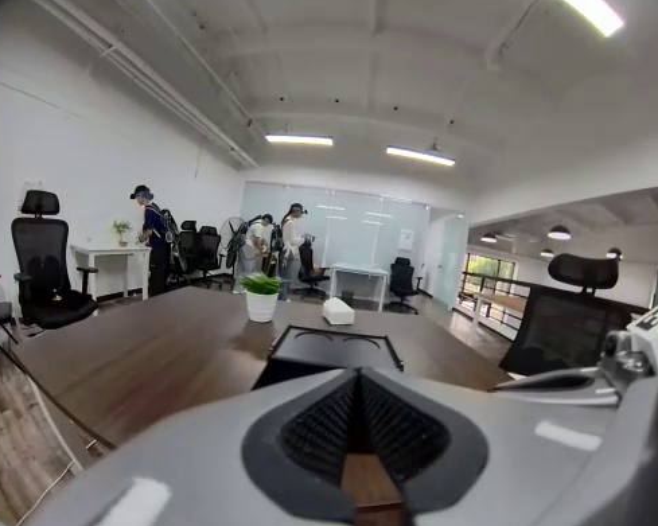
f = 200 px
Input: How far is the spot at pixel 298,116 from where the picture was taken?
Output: 344cm
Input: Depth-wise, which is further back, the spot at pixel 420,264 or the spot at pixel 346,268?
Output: The spot at pixel 420,264
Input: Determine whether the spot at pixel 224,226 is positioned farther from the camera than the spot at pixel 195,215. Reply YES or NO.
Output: YES
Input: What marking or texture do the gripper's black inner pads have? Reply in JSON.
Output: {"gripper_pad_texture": "ridged grid"}
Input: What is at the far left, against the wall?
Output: A black office chair
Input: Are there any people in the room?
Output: Yes, there are people standing towards the back of the room.
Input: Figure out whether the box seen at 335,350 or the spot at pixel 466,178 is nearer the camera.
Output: The box seen at 335,350
